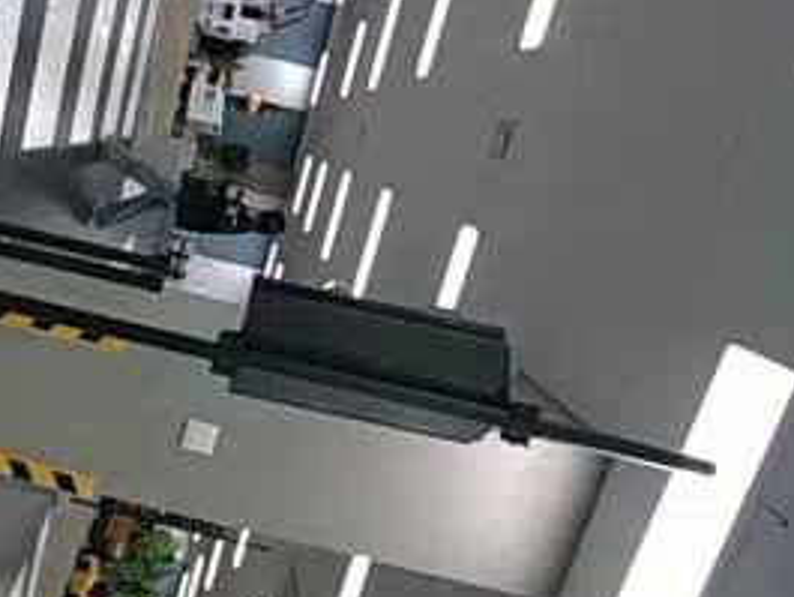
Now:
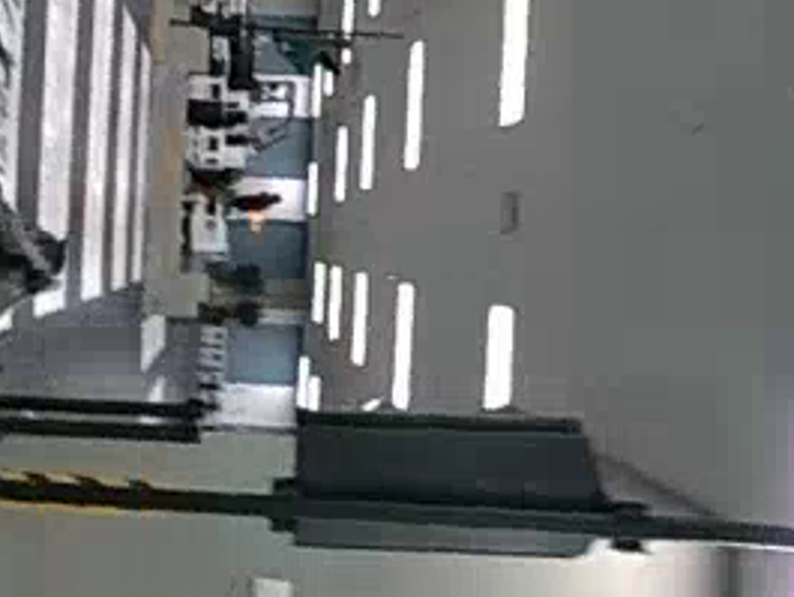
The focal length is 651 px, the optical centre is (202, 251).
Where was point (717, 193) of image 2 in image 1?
[698, 153]
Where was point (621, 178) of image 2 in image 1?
[616, 123]
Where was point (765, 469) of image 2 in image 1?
[655, 405]
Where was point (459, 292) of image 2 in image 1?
[437, 208]
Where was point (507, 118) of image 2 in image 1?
[528, 42]
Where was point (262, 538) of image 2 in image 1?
[203, 381]
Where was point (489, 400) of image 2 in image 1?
[436, 305]
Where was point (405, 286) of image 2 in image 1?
[386, 192]
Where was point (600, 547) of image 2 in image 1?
[493, 437]
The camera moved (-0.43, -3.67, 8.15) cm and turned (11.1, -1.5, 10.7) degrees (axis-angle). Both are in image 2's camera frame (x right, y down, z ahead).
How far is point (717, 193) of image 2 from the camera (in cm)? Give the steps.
In image 1: (698, 153)
Lens distortion: small
Corrected for the turn = (698, 153) rotated by (-11.1, 1.5, -10.7) degrees = (698, 187)
Disparity in x = 698 − 717 = -19 px
Pixels from centre = 698 − 202 = 496 px
Depth = (focal length × move right − pixels from centre × move ahead) / disparity = (651 × (-0.43) − 496 × 8.15) / (-19) = (-279.93 − 4042.4) / (-19) = -4322.33 / (-19) = 227.5 cm
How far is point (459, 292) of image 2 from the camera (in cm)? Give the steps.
In image 1: (437, 208)
Lens distortion: small
Corrected for the turn = (437, 208) rotated by (-11.1, 1.5, -10.7) degrees = (456, 289)
Disparity in x = 456 − 459 = -3 px, too small to triangulate
Depth ≈ 484.5 cm
